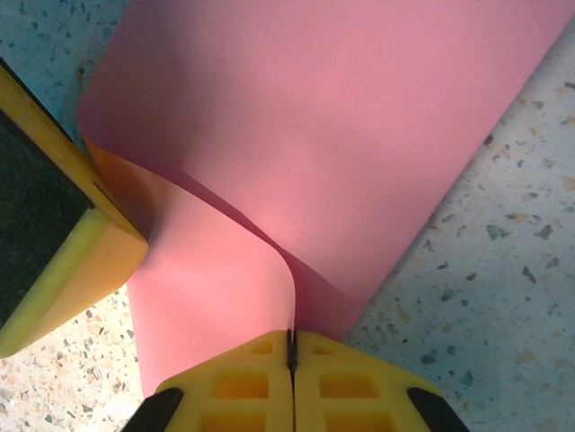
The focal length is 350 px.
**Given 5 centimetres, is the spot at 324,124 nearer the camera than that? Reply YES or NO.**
NO.

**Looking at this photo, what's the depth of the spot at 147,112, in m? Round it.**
It's roughly 0.10 metres from the lens.

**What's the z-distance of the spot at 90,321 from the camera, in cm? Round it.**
Somewhere near 11 centimetres.

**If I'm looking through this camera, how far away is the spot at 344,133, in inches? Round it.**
Approximately 3 inches.

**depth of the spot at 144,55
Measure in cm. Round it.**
I'd say 10 centimetres.

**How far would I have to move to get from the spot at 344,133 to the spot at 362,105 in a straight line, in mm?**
Roughly 8 millimetres.

